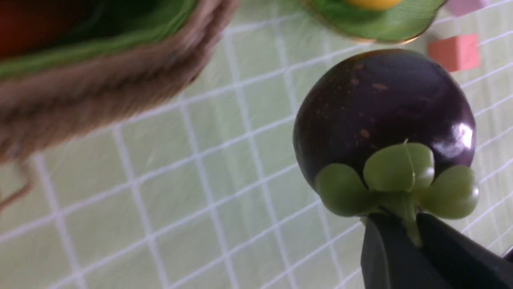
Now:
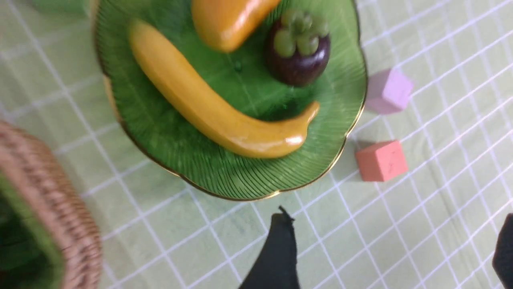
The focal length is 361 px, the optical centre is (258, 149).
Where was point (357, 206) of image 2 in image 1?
hidden
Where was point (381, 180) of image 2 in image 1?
[458, 67]
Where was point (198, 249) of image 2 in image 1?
[269, 93]
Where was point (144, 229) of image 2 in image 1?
[221, 52]
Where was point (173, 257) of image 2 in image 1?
[244, 93]
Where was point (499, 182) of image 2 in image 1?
out of view
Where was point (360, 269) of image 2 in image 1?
hidden
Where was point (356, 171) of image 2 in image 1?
hidden
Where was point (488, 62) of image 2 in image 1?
out of view
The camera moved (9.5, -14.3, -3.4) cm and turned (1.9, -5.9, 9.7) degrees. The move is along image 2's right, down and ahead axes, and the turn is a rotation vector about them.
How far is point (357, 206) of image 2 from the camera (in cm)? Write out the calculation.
Same point in image 1: hidden, so can't triangulate
Depth ≈ 42.5 cm
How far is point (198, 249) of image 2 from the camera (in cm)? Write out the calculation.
Same point in image 1: (269, 93)
Lens distortion: small
Without the rotation = (269, 93) rotated by (-1.9, 5.9, -9.7) degrees = (297, 101)
Shift in y = 101 - 249 = -148 px
Pixels from centre = 101 - 149 = -48 px
Depth = (focal length * move down - pixels from centre * move ahead) / shift = (361 * (-14.3) - (-48) * (-3.4)) / (-148) = (-5162.3 - 163.2) / (-148) = -5325.5 / (-148) = 36.0 cm
